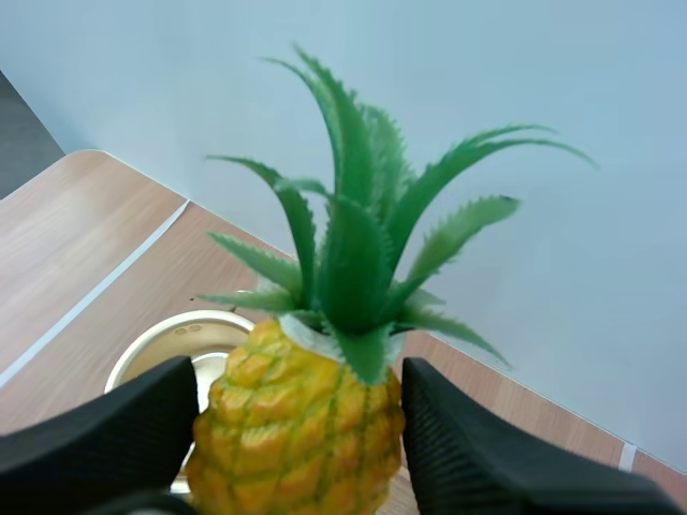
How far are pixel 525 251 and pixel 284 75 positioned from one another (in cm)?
23.0

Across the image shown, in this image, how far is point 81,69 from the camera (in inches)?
19.38

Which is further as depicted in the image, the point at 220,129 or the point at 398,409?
the point at 220,129

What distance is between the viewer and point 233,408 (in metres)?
0.10

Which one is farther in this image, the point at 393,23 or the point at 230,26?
the point at 230,26

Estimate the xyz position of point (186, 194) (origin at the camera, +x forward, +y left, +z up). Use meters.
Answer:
(0.601, 0.232, 0.097)

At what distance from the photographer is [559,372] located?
1.364 feet

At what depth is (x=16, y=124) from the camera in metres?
1.33

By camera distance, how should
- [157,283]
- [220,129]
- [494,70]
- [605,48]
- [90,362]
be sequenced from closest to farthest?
[605,48] < [494,70] < [220,129] < [90,362] < [157,283]

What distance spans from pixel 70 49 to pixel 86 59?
2.7cm

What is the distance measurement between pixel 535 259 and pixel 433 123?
0.430 feet

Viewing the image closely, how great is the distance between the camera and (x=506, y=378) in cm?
47.7

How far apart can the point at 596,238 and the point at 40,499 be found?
30.2 cm

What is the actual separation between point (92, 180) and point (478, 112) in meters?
0.58

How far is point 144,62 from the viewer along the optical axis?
0.41m

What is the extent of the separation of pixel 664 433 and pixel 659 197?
0.29 m

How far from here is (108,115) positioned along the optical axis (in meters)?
0.55

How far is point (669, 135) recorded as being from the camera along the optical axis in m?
0.20

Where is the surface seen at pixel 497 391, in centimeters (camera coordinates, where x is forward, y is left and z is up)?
(46.7, -17.1, -14.6)

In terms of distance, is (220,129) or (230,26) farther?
(220,129)

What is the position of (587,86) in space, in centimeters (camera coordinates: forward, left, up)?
(20.9, -12.3, 8.9)

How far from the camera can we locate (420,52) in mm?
246

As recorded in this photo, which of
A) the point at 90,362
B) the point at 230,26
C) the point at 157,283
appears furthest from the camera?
the point at 157,283
